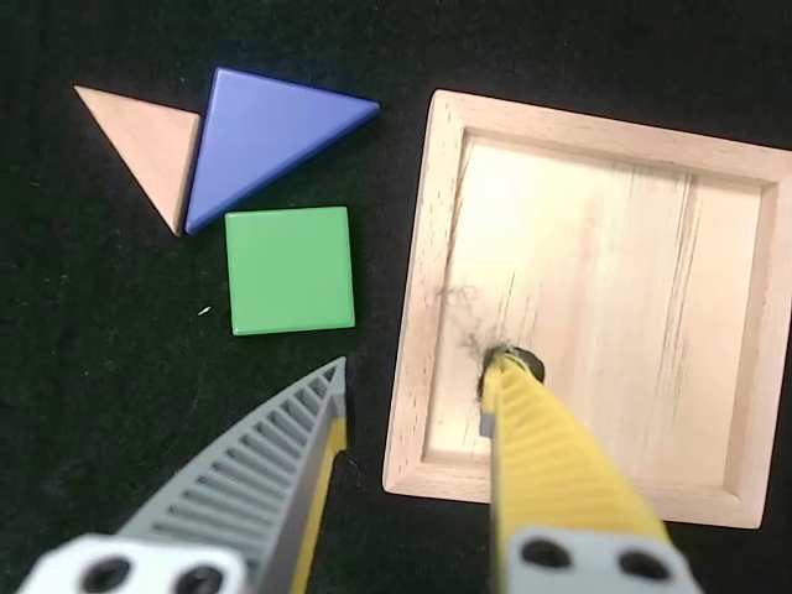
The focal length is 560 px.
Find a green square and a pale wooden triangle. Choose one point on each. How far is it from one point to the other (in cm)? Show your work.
Green square: pixel (291, 271), depth ≈ 16.1 cm
Pale wooden triangle: pixel (150, 137), depth ≈ 16.1 cm
Difference in the image plane ≈ 5.5 cm
Depth difference = 16.1 − 16.1 = 0.0 cm
Total distance = √(difference in the image plane² + depth difference²) = √(5.5² + 0.0²) = 5.5 cm
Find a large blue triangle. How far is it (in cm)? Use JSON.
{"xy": [254, 137], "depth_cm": 16.1}
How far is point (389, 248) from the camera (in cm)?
17.1
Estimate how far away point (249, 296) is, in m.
0.160
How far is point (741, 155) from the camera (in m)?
0.174
